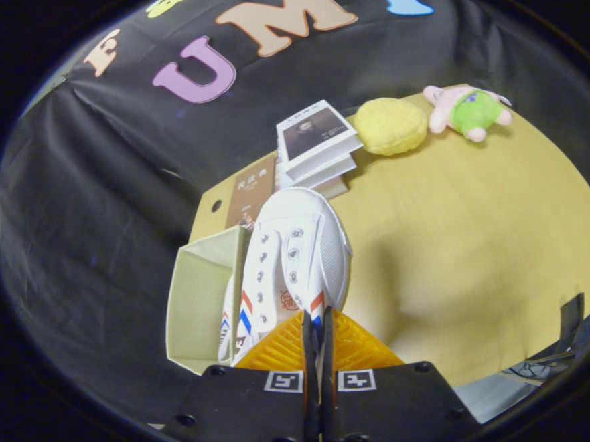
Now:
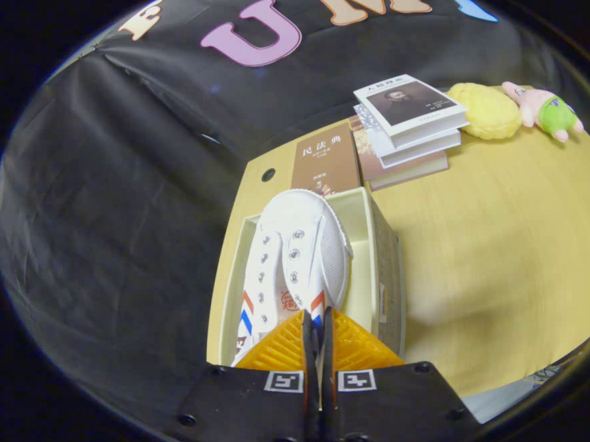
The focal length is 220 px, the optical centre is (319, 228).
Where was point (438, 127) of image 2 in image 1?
[330, 155]
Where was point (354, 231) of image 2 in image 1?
hidden
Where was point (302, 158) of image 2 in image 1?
[237, 191]
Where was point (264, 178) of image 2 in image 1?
[213, 209]
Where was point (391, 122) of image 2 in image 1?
[290, 157]
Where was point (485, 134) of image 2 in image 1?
[383, 151]
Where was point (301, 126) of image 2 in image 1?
[244, 156]
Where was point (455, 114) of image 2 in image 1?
[344, 140]
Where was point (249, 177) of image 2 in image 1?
[202, 208]
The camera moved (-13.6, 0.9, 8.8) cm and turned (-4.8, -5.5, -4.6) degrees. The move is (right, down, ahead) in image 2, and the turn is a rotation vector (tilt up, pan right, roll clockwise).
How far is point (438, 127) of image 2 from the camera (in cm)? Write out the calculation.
Match in image 1: (330, 155)
Lens distortion: too large to triangulate
Depth by eye ≈ 30.6 cm
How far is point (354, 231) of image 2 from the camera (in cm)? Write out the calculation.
Match in image 1: hidden, so can't triangulate
Depth by eye ≈ 33.5 cm
